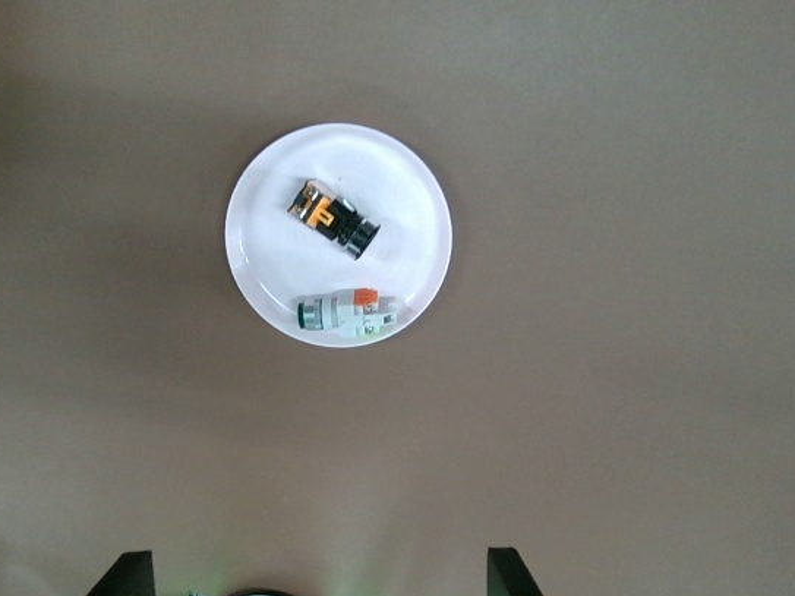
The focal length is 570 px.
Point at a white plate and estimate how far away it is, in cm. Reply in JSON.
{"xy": [281, 259], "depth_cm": 48.1}
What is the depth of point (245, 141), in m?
0.445
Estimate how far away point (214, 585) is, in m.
0.659
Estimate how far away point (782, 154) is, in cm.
43.7
